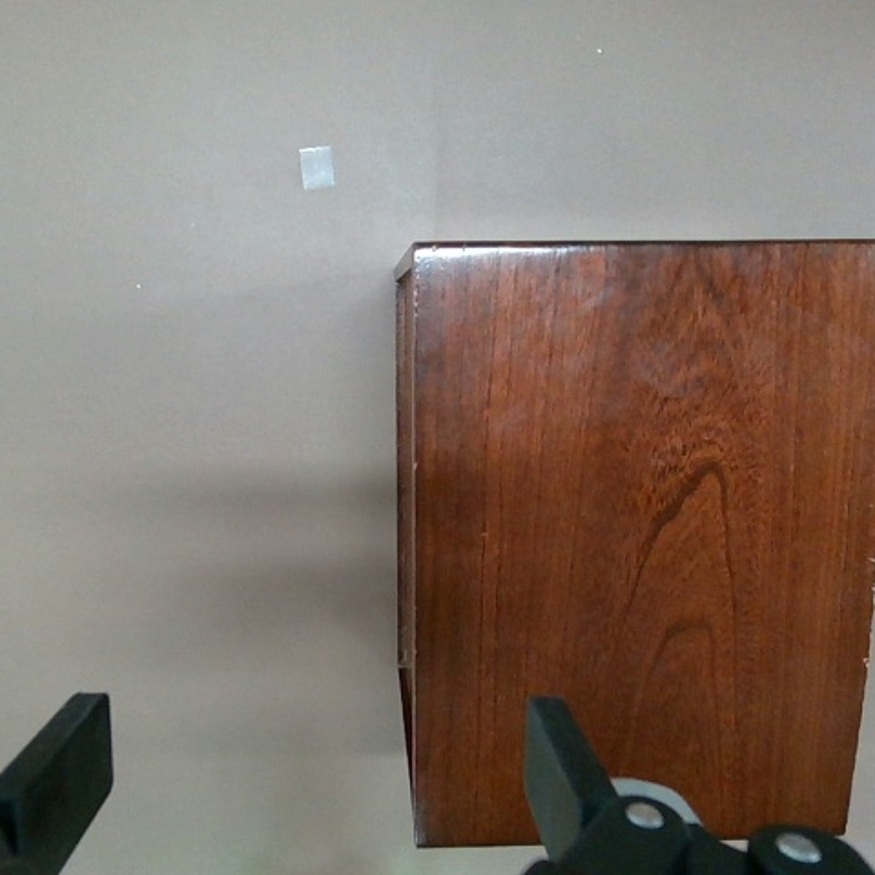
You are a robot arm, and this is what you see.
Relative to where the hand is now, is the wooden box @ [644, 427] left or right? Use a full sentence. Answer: In the photo, the wooden box @ [644, 427] is found to the right of the gripper.
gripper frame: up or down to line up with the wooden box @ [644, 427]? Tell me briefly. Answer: The gripper should go up.
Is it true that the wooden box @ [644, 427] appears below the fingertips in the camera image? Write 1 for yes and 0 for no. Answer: 0.
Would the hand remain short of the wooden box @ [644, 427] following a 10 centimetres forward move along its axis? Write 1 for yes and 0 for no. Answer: 1
